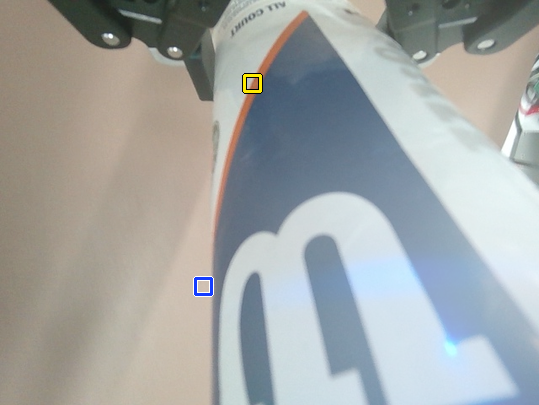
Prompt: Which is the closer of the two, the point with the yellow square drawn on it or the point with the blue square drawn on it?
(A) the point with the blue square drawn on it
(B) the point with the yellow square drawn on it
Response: (B)

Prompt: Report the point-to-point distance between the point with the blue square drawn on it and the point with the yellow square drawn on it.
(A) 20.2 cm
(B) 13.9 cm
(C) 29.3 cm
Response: (C)

